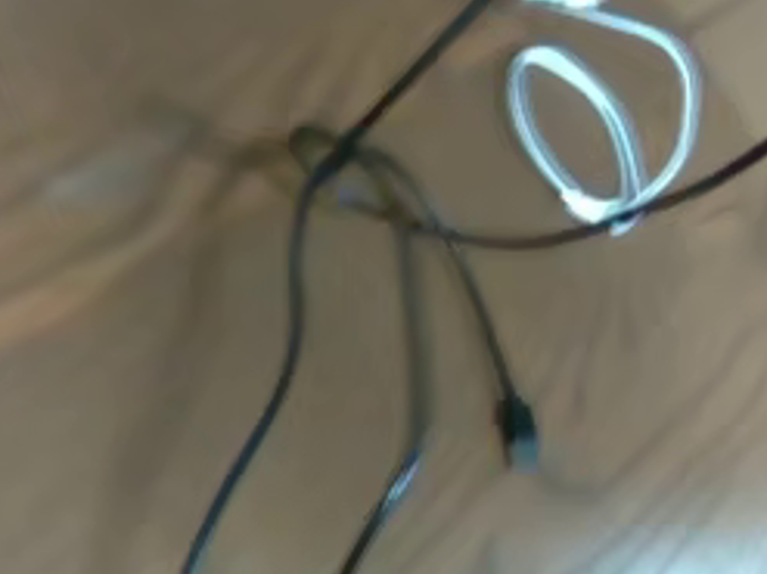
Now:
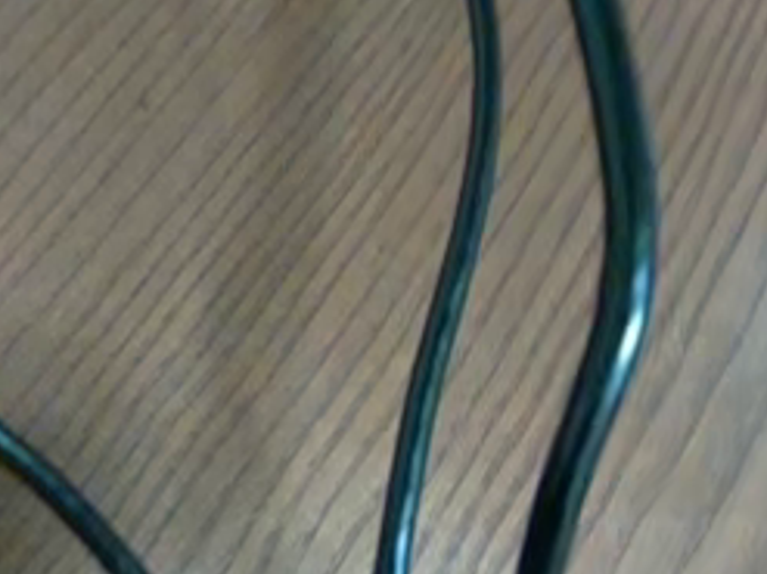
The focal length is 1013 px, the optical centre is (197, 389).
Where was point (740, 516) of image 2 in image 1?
out of view
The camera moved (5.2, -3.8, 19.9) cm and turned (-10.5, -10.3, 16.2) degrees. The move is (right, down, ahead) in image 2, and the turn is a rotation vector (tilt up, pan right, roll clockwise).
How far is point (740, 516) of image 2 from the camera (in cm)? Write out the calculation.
Match in image 1: out of view, so can't triangulate
Depth ≈ 19.0 cm
